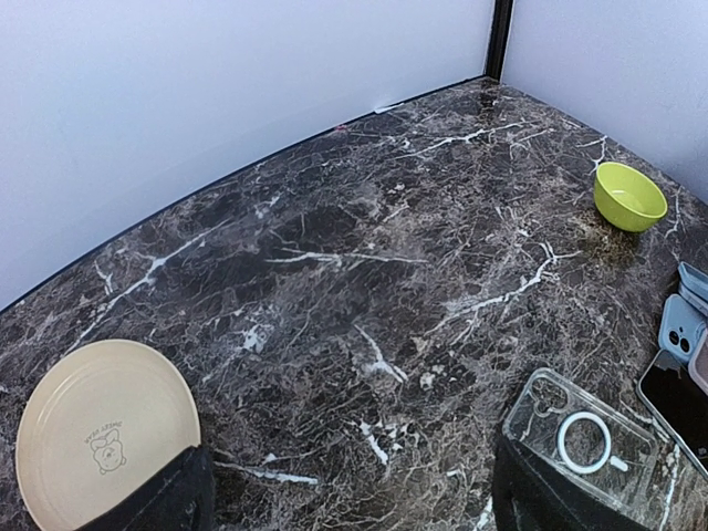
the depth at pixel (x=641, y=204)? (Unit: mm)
414mm.

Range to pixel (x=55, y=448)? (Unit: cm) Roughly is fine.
25cm.

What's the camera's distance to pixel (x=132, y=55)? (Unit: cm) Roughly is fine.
34cm.

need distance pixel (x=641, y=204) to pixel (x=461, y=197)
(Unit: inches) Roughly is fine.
11in.

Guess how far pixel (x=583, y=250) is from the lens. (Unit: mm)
393mm.

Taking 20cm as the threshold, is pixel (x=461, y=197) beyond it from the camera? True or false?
True.

